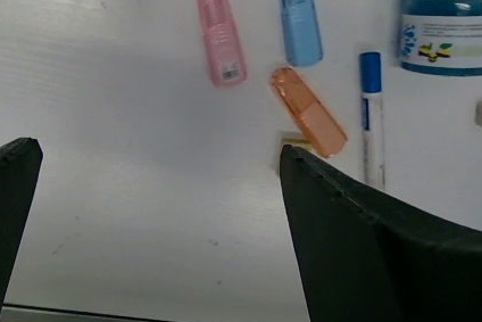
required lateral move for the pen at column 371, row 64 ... right
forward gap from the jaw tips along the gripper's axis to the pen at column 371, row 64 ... 164 millimeters
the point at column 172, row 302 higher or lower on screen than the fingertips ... lower
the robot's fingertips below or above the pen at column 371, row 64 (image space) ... below
